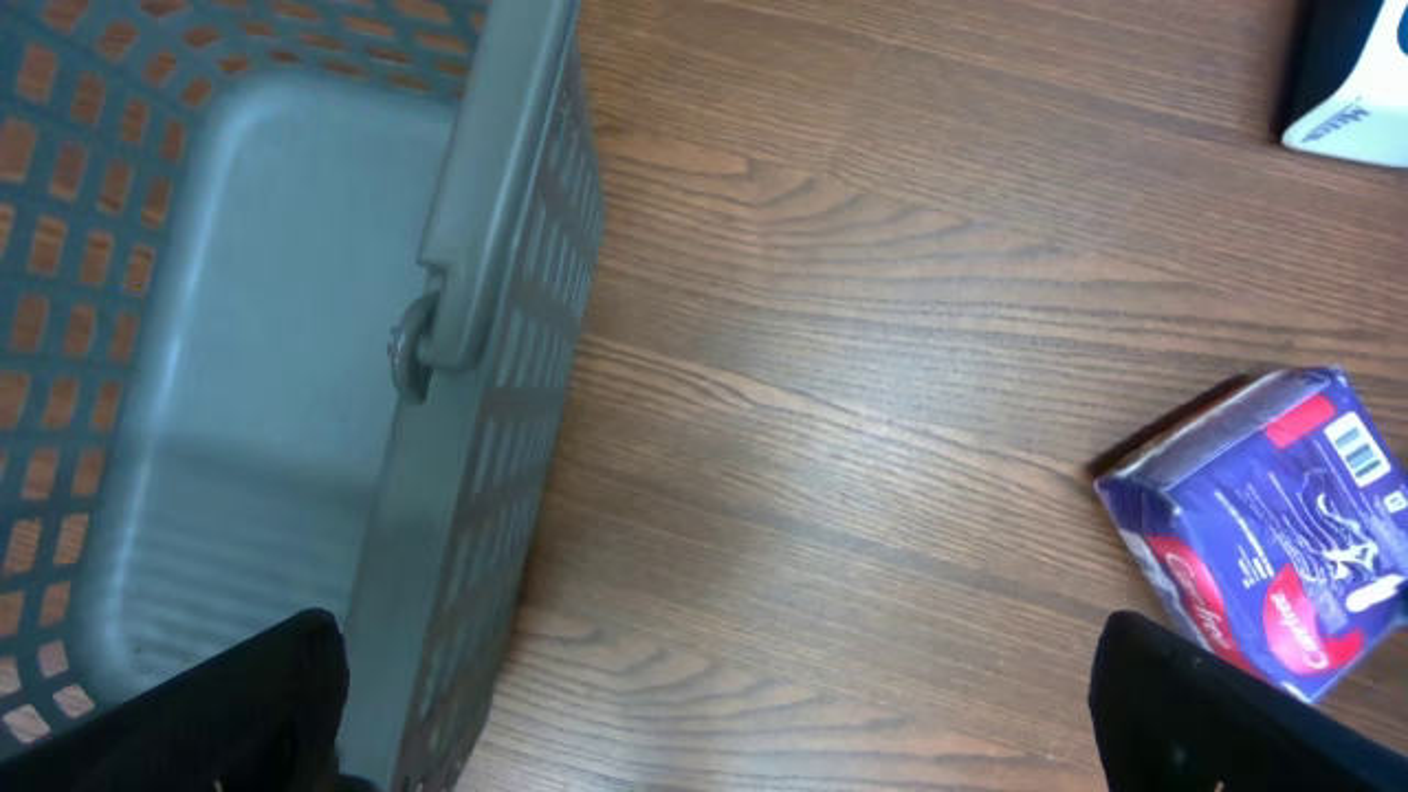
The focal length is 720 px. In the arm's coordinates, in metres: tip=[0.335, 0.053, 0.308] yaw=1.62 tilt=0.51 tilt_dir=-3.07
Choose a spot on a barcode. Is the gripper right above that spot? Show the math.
Barcode: pixel (1347, 432)
Spot straight below the gripper: (711, 485)
Gap right in the image ~ 0.297 m
Gap up in the image ~ 0.032 m
Image right, in the arm's axes = (cos(yaw), sin(yaw)) = (cos(1.62), sin(1.62)) = (-0.049, 0.999)
Image up, in the arm's axes = (-sin(yaw), cos(yaw)) = (-0.999, -0.049)
Move = gap right * image right + gap up * image up = 0.297 * (-0.049, 0.999) + 0.032 * (-0.999, -0.049) = (-0.047, 0.295) m
Goal = tip + move = (0.335, 0.053) + (-0.047, 0.295) = (0.288, 0.348) m
Distance to move = sqrt((-0.047)**2 + 0.295**2) = 0.299 m
Lined up (within 0.02 m)? 0.299 >= 0.02, so no
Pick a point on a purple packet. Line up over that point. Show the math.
Purple packet: pixel (1259, 498)
Spot straight below the gripper: (711, 485)
Gap right in the image ~ 0.254 m
Gap up in the image ~ 0.001 m
Image right, in the arm's axes = (cos(yaw), sin(yaw)) = (cos(1.62), sin(1.62)) = (-0.049, 0.999)
Image up, in the arm's axes = (-sin(yaw), cos(yaw)) = (-0.999, -0.049)
Move = gap right * image right + gap up * image up = 0.254 * (-0.049, 0.999) + 0.001 * (-0.999, -0.049) = (-0.013, 0.254) m
Goal = tip + move = (0.335, 0.053) + (-0.013, 0.254) = (0.322, 0.307) m
Distance to move = sqrt((-0.013)**2 + 0.254**2) = 0.254 m
Lined up to begin with (within 0.02 m)? 0.254 >= 0.02, so no
